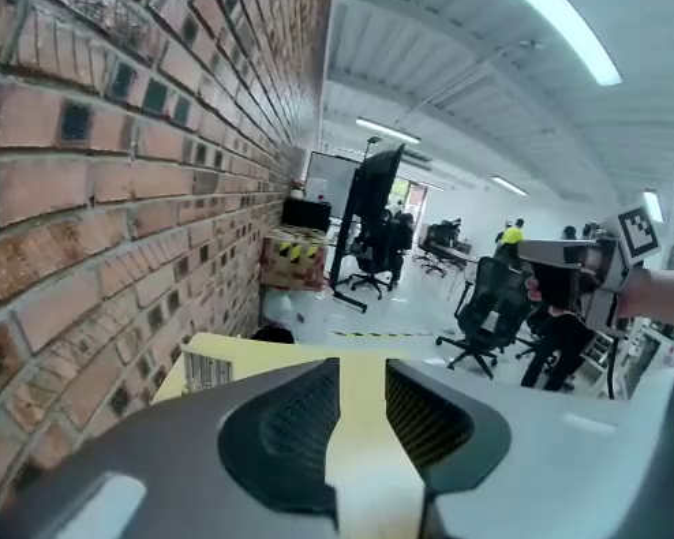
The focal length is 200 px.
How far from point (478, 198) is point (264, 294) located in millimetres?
4733

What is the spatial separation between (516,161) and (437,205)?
1.957m

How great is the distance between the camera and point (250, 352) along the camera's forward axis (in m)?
0.489

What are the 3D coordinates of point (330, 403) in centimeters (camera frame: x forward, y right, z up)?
(9.7, -0.4, -7.0)

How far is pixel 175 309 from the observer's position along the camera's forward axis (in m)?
0.394

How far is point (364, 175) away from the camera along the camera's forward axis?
6.490ft

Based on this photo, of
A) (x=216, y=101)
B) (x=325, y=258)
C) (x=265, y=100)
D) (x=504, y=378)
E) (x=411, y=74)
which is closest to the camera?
(x=216, y=101)

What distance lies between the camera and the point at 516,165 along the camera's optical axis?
9.507 feet

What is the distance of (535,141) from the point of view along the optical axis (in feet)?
6.758

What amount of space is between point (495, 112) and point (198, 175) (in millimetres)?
3602

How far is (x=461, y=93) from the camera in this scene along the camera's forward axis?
1900 millimetres

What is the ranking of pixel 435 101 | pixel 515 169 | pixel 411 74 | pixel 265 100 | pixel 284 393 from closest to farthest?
pixel 284 393 < pixel 265 100 < pixel 411 74 < pixel 435 101 < pixel 515 169

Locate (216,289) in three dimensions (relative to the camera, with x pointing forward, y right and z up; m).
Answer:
(0.623, -0.389, -0.067)

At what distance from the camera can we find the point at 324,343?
1.664m

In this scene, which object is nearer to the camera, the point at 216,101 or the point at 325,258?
the point at 216,101

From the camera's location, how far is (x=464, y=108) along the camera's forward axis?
222.4 cm

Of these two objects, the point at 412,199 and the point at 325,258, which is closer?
the point at 325,258

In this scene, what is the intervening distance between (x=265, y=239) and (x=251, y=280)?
26.5cm

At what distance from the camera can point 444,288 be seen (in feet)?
11.466

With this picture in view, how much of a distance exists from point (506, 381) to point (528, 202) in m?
4.207

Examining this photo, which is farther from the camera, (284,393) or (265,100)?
(265,100)

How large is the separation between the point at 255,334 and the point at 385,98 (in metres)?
3.367

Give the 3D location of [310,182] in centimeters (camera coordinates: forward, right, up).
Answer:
(251.0, -35.3, 111.2)
